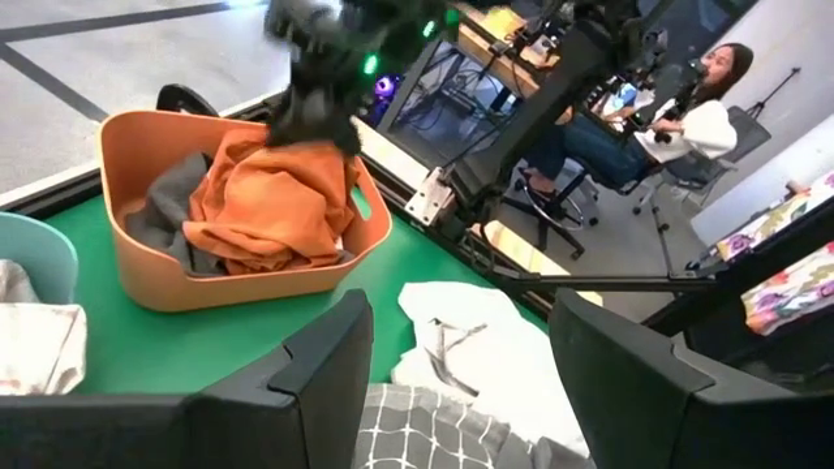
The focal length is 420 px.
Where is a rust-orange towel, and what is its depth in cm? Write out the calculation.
Pixel: (270, 207)
Edges: (192, 194), (351, 220)
Size in pixels = √((351 - 192)² + (220 - 194)²) = 161 px
Real size ≈ 17.3 cm
Distance from the camera = focal length × real size / size in pixels = 420 × 17.3 / 161 = 45.1 cm
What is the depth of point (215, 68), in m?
2.135
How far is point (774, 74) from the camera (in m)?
3.614
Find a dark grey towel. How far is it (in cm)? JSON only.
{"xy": [154, 223], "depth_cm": 41.8}
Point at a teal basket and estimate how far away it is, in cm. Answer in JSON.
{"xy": [35, 245], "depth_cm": 31.2}
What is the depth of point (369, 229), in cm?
53.1
